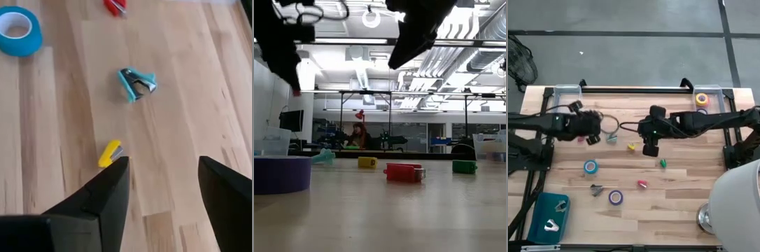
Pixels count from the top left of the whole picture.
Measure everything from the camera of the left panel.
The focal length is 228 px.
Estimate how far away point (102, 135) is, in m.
0.301
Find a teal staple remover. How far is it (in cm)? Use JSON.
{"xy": [136, 80], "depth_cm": 32.2}
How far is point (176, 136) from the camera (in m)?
0.326
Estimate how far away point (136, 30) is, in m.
0.369
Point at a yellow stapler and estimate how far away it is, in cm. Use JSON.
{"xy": [110, 153], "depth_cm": 27.9}
